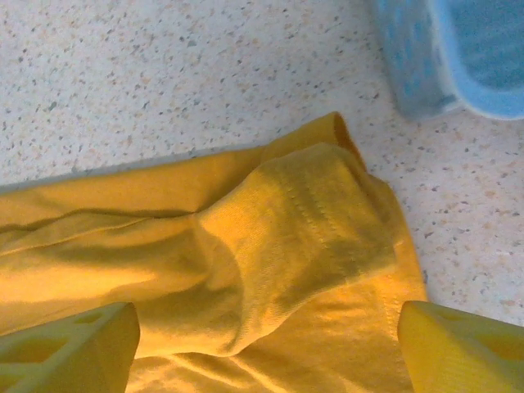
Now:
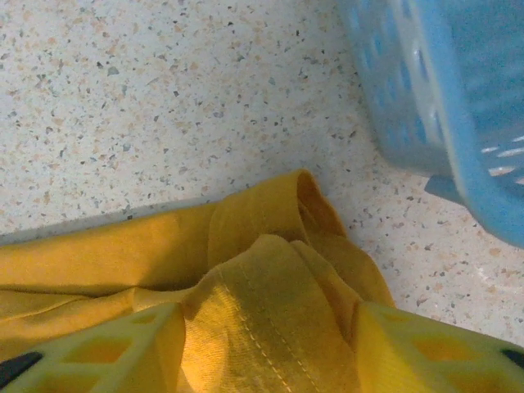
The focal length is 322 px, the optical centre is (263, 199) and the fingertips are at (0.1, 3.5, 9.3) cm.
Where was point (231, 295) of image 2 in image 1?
[279, 173]
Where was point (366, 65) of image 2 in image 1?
[388, 37]
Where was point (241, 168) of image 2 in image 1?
[286, 120]
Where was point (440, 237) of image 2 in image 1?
[445, 181]
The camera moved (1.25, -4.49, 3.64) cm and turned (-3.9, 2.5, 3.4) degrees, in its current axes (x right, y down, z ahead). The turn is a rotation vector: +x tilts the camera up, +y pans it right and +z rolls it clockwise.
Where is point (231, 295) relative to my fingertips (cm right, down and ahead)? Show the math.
Same point in image 1: (279, 173)
Lens distortion: small
Without the rotation = (279, 173) rotated by (3.9, -2.5, -3.4) degrees = (263, 150)
Parallax in y = 150 - 295 = -145 px
Pixels from centre = 150 - 199 = -49 px
Depth = (focal length · move down - pixels from centre · move ahead) / parallax = (322 · (-4.49) - (-49) · 3.64) / (-145) = (-1445.78 - (-178.36)) / (-145) = -1267.42 / (-145) = 8.7 cm
Right of the camera = (x - centre x) · depth / focal length = (231 - 263) · 8.7 / 322 = -0.9 cm
Down from the camera = (y - centre y) · depth / focal length = (295 - 199) · 8.7 / 322 = 2.6 cm
Offset = (right, down, depth) - fingertips = (-0.9, 2.6, 8.7) - (0.1, 3.5, 9.3) = (-1.0, -0.9, -0.6) cm
Would the fingertips close on that exact spot? yes
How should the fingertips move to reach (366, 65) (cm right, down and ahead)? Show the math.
Same point in image 1: (388, 37)
Lens distortion: small
Without the rotation = (388, 37) rotated by (3.9, -2.5, -3.4) degrees = (366, 4)
Parallax in y = 4 - 65 = -61 px
Pixels from centre = 4 - 199 = -195 px
Depth = (focal length · move down - pixels from centre · move ahead) / parallax = (322 · (-4.49) - (-195) · 3.64) / (-61) = (-1445.78 - (-709.8)) / (-61) = -735.98 / (-61) = 12.1 cm
Right of the camera = (x - centre x) · depth / focal length = (366 - 263) · 12.1 / 322 = 3.9 cm
Down from the camera = (y - centre y) · depth / focal length = (65 - 199) · 12.1 / 322 = -5.0 cm
Offset = (right, down, depth) - fingertips = (3.9, -5.0, 12.1) - (0.1, 3.5, 9.3) = (3.8, -8.5, 2.8) cm
Would the fingertips close on that exact spot? no
